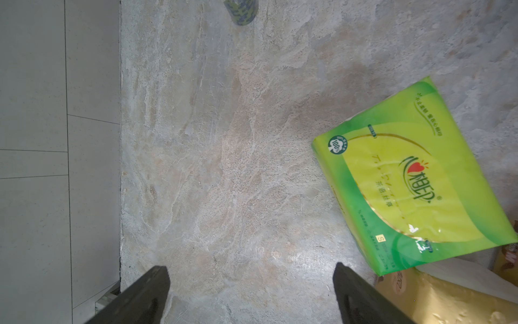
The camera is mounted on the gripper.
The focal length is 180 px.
Do you need to move left to be aligned with the green pack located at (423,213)? Yes or no?

no

Going 30 millimeters along the direction the fingers point: short of the green pack still? Yes or no?

yes

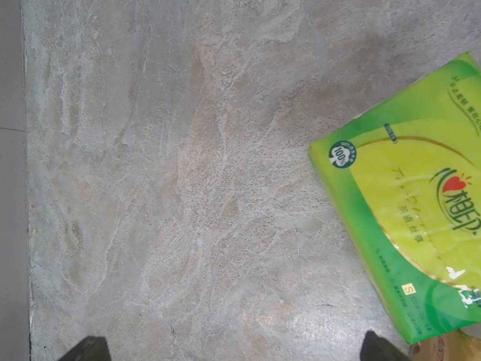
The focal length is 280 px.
Do you need to move left to be aligned with the green pack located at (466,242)? Yes or no?

no

Going 40 millimeters along the direction the fingers point: short of the green pack still? Yes or no?

yes

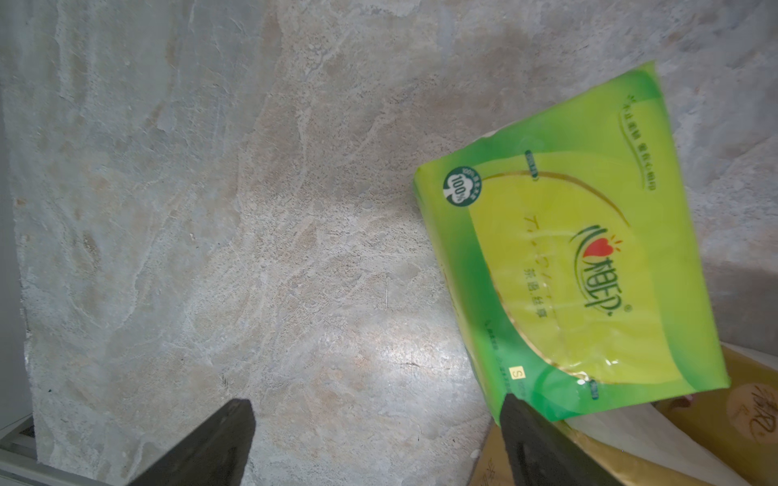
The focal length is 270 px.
Do you need to move left to be aligned with the green pack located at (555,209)? Yes or no?

no

Going 30 millimeters along the direction the fingers point: short of the green pack still? Yes or no?

yes

